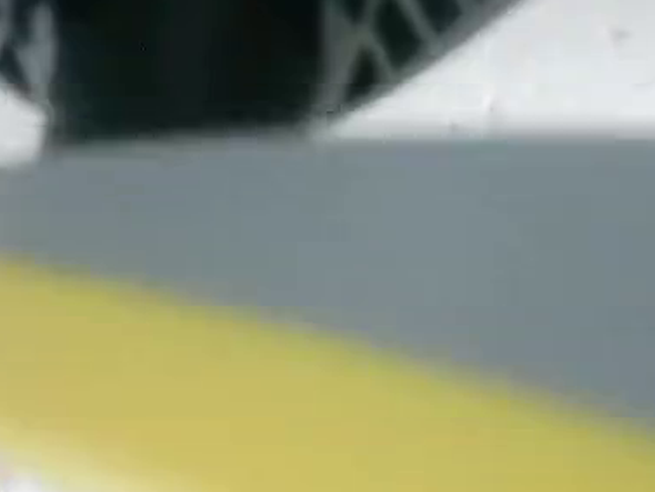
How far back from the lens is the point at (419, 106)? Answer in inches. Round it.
The camera is separated from the point at (419, 106) by 12 inches.

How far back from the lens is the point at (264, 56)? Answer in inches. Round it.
The camera is separated from the point at (264, 56) by 3 inches.

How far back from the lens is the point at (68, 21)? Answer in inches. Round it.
The camera is separated from the point at (68, 21) by 3 inches.

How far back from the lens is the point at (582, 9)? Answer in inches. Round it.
The camera is separated from the point at (582, 9) by 13 inches.

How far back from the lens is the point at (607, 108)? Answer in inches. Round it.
The camera is separated from the point at (607, 108) by 12 inches.

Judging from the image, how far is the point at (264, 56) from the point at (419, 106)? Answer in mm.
The real-world distance between the point at (264, 56) and the point at (419, 106) is approximately 238 millimeters.

